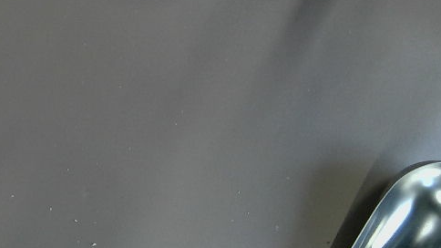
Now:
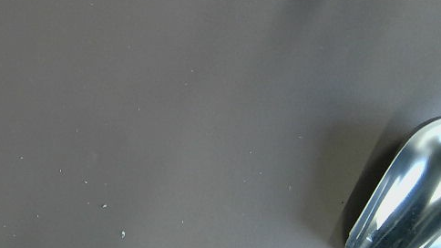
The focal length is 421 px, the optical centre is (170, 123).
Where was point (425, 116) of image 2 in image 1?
[410, 159]
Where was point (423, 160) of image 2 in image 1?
[408, 202]
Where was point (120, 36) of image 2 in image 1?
[112, 77]
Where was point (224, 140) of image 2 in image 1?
[213, 180]
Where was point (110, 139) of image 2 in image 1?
[101, 177]
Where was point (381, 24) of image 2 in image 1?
[367, 67]
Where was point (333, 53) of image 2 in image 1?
[321, 95]
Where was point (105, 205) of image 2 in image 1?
[94, 243]
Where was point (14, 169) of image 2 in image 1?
[5, 207]
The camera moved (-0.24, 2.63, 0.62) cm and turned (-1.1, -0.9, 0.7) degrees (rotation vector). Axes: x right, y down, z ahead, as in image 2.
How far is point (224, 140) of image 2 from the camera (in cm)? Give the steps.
Same point in image 1: (213, 180)
Lens distortion: small
Without the rotation = (213, 180) rotated by (1.1, 0.9, -0.7) degrees = (220, 171)
Shift in y = 171 - 140 = 31 px
Pixels from centre = 171 - 123 = 48 px
Depth = (focal length * move down - pixels from centre * move ahead) / shift = (421 * 2.63 - 48 * 0.62) / 31 = (1107.23 - 29.76) / 31 = 1077.47 / 31 = 34.8 cm
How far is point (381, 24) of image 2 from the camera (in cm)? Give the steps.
Same point in image 1: (367, 67)
Lens distortion: small
Without the rotation = (367, 67) rotated by (1.1, 0.9, -0.7) degrees = (375, 56)
Shift in y = 56 - 24 = 32 px
Pixels from centre = 56 - 123 = -67 px
Depth = (focal length * move down - pixels from centre * move ahead) / shift = (421 * 2.63 - (-67) * 0.62) / 32 = (1107.23 - (-41.54)) / 32 = 1148.77 / 32 = 35.9 cm
